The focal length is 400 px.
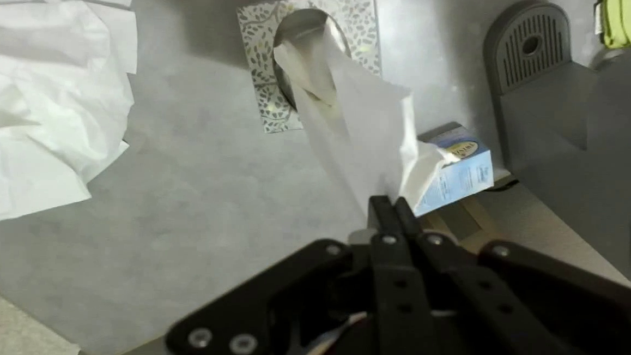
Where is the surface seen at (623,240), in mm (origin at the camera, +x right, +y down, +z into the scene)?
(334, 69, 431)

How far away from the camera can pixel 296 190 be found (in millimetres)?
636

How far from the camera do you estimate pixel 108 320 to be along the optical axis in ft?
2.400

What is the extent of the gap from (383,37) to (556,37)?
9.03 inches

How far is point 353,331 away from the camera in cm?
9.1

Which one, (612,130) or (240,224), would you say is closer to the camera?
(612,130)

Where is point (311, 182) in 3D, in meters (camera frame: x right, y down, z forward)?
(-0.006, 0.008, 0.633)

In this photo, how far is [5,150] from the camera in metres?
0.418

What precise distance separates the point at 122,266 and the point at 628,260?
0.708 meters

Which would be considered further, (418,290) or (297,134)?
(297,134)

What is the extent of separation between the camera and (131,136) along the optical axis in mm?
540

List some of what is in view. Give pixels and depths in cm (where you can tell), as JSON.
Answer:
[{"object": "tissue box", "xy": [360, 13], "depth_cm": 37.4}, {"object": "white tissue", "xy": [370, 124]}]

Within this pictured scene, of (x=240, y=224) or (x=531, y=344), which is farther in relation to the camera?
(x=240, y=224)

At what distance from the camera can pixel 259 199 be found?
0.635m

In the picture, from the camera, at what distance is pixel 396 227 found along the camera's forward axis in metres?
0.139

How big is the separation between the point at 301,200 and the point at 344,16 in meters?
0.338

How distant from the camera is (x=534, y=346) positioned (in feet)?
0.245

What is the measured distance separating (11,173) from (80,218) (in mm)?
183
